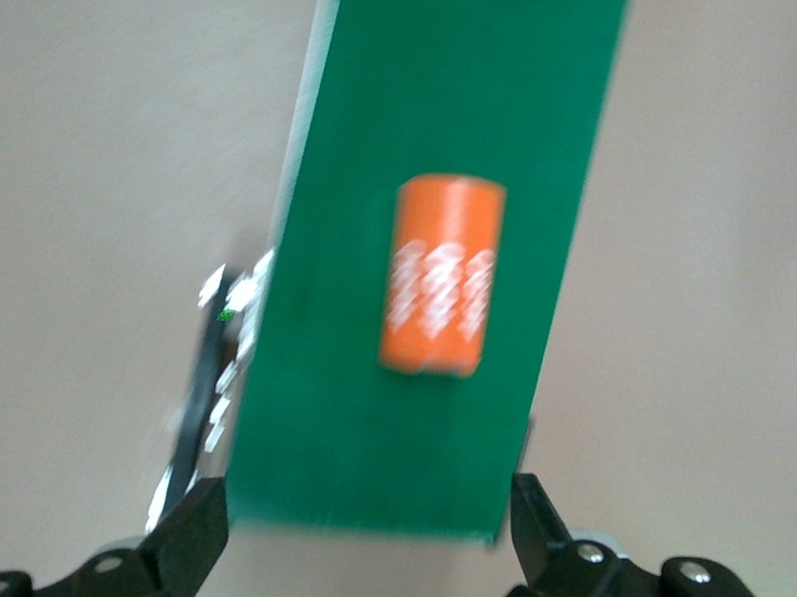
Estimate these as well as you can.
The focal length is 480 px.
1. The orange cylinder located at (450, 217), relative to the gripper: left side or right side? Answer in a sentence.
To grasp the orange cylinder, the jaws have to slide right.
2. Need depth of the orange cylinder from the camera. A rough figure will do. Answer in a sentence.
In this image, the depth of the orange cylinder is roughly 9 inches.
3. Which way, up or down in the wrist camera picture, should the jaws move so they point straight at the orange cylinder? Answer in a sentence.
To point straight at the orange cylinder, the robot's hand shifts in its camera picture up.
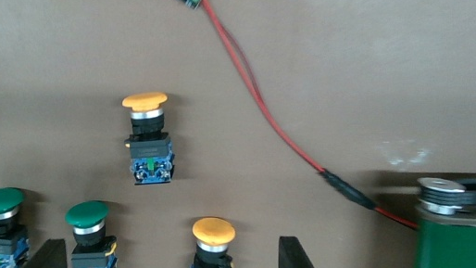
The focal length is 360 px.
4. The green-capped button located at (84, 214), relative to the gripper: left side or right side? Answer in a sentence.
To grasp the green-capped button located at (84, 214), the jaws have to slide left.
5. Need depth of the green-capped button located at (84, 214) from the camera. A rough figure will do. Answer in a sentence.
In this image, the depth of the green-capped button located at (84, 214) is roughly 13 inches.
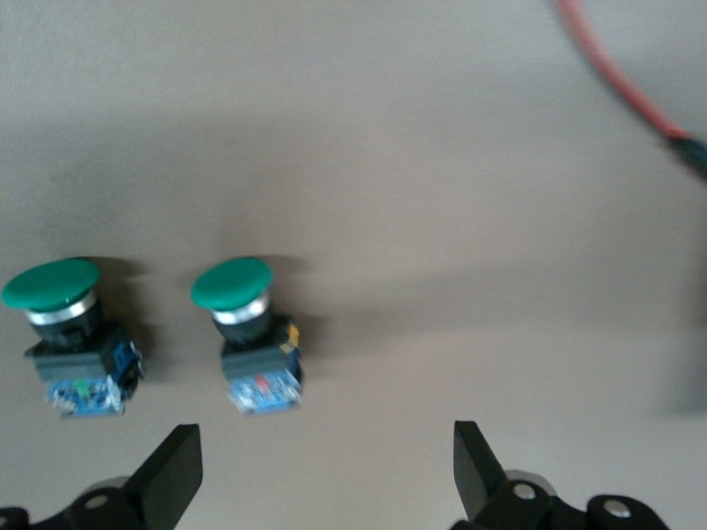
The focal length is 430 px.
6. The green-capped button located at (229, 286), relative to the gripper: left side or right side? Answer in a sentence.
To grasp the green-capped button located at (229, 286), the jaws have to slide left.
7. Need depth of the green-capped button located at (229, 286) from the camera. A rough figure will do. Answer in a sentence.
In this image, the depth of the green-capped button located at (229, 286) is roughly 8 inches.
